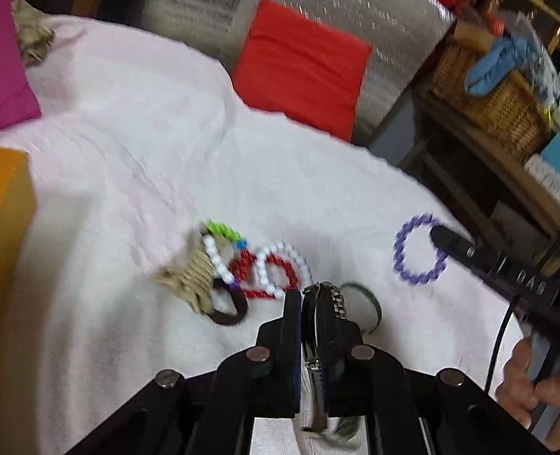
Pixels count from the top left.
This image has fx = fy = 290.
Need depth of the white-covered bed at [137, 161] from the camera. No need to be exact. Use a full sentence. The camera sees the white-covered bed at [137, 161] at a depth of 32 cm.
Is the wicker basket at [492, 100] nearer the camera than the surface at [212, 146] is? no
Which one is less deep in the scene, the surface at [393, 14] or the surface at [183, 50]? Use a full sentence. Of the surface at [393, 14] and the surface at [183, 50], the one in front from the camera's view is the surface at [183, 50].
